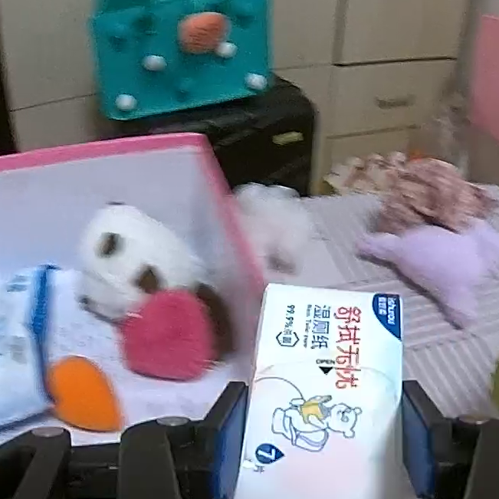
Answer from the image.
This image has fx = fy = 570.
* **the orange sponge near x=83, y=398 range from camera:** 0.298m.
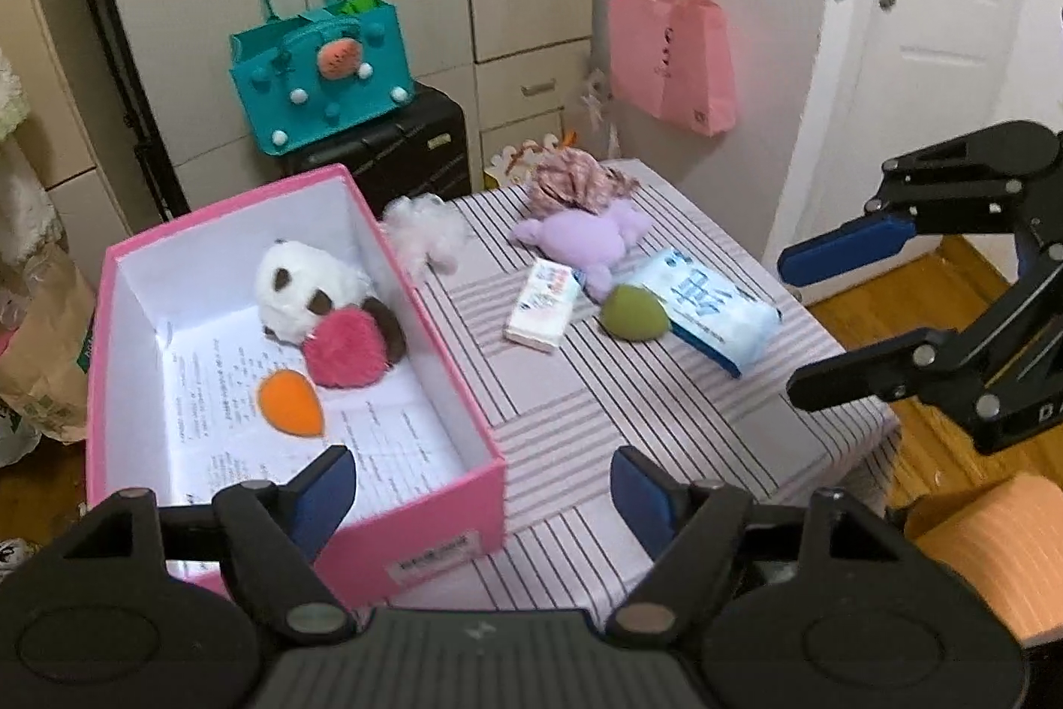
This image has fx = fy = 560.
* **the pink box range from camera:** 0.424m.
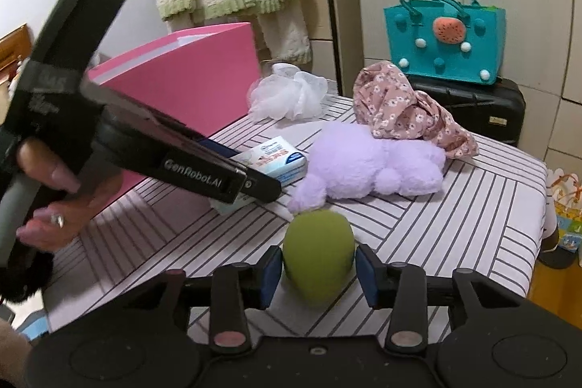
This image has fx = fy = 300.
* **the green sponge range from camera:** 0.138m.
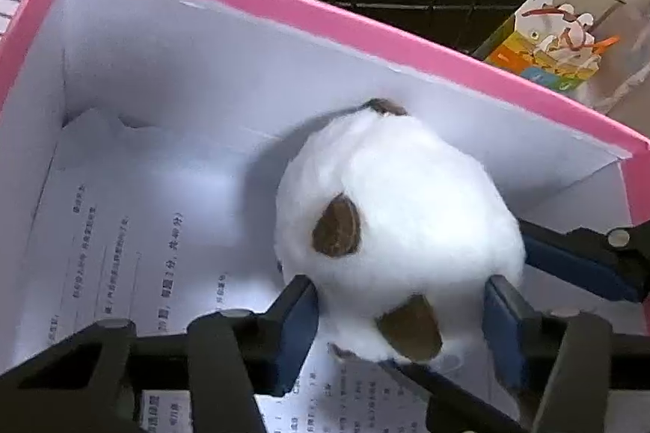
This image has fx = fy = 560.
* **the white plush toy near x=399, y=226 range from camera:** 0.139m.
